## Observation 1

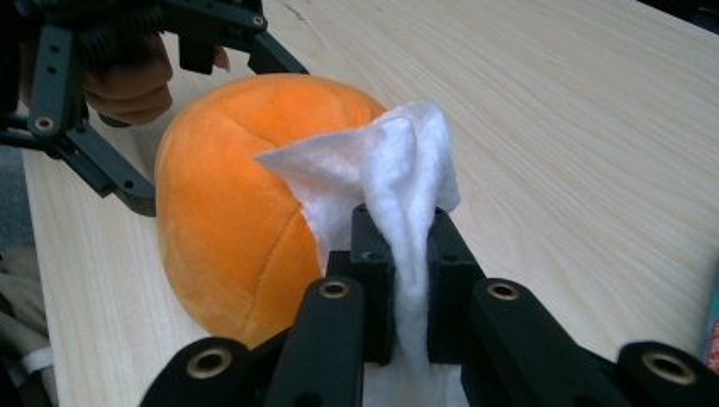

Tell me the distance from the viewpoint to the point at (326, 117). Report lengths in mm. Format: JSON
{"value_mm": 116}
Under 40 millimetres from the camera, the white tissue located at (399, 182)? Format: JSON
{"value": false}
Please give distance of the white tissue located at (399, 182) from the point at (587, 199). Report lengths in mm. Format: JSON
{"value_mm": 208}
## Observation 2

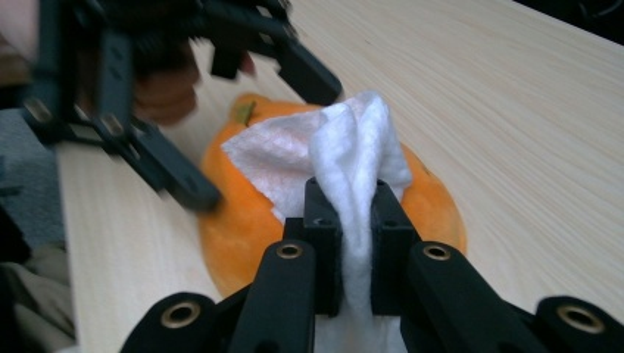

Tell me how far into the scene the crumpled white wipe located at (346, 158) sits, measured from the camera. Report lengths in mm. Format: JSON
{"value_mm": 88}
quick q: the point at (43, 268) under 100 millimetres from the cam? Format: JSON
{"value": false}
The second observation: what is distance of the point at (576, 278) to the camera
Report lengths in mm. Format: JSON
{"value_mm": 200}
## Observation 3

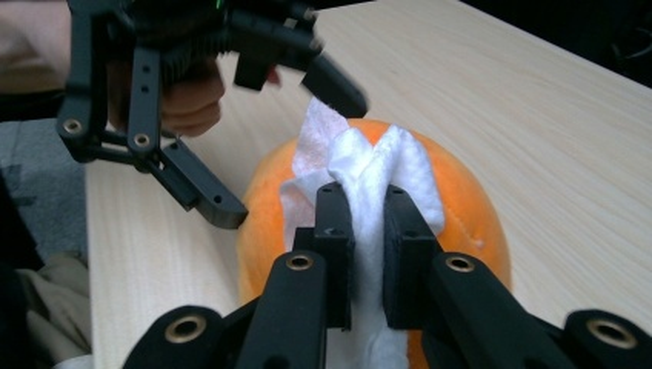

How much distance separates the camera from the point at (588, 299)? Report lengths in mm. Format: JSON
{"value_mm": 215}
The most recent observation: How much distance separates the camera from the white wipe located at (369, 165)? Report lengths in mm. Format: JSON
{"value_mm": 96}
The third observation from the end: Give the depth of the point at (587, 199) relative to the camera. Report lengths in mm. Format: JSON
{"value_mm": 244}
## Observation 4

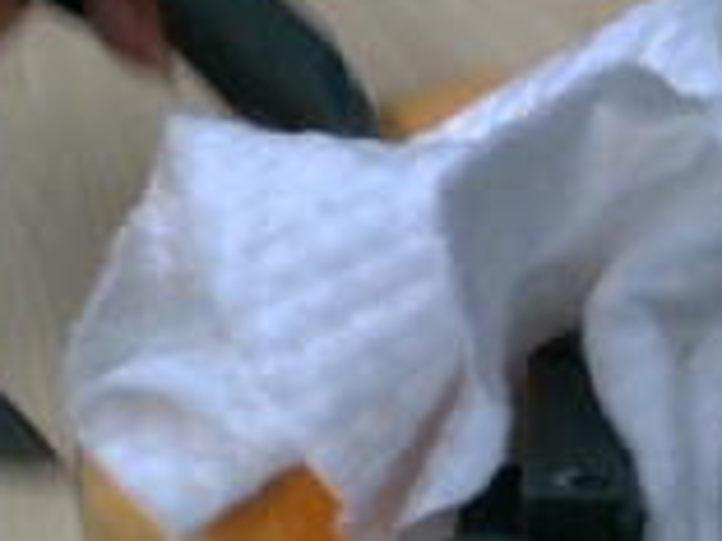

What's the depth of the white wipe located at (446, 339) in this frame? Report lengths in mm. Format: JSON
{"value_mm": 92}
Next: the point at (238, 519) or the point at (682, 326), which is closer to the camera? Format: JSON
{"value": "point at (682, 326)"}
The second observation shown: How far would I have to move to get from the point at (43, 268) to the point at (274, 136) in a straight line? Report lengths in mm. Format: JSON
{"value_mm": 341}
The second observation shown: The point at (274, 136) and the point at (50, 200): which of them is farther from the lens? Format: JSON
{"value": "point at (50, 200)"}
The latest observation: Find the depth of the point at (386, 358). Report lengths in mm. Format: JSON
{"value_mm": 93}
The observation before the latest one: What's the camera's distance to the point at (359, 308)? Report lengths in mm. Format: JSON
{"value_mm": 83}
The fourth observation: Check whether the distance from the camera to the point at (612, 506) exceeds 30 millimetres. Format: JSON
{"value": true}
